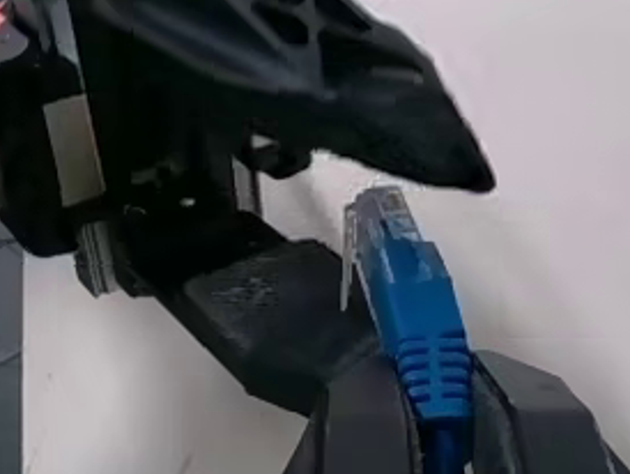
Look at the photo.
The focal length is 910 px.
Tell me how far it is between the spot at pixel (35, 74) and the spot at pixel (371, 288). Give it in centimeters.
7.9cm.
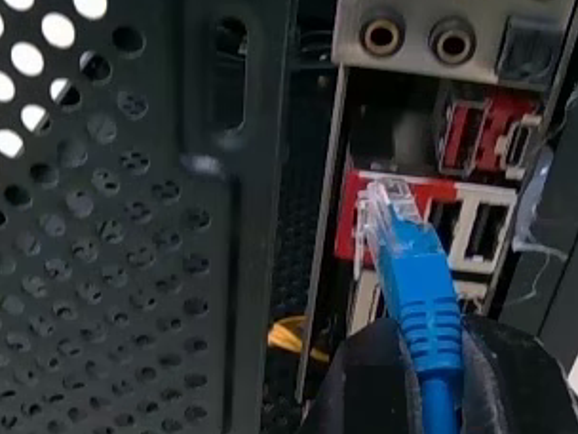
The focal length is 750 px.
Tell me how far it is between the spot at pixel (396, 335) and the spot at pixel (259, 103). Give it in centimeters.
5.7cm.
